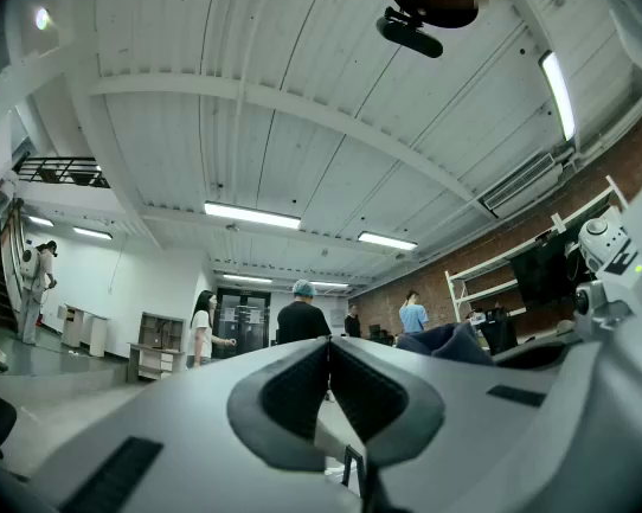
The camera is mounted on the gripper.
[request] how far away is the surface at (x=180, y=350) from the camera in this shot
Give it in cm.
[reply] Roughly 257.5 cm from the viewpoint.
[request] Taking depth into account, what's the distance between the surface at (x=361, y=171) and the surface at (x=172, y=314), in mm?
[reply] Estimated: 4102 mm.
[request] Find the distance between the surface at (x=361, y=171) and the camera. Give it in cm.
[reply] Its depth is about 202.7 cm.
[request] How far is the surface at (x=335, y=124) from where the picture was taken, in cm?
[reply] Maybe 131.8 cm.
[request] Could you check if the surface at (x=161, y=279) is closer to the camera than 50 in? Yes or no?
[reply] no
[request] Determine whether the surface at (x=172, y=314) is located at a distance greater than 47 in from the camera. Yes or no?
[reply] yes
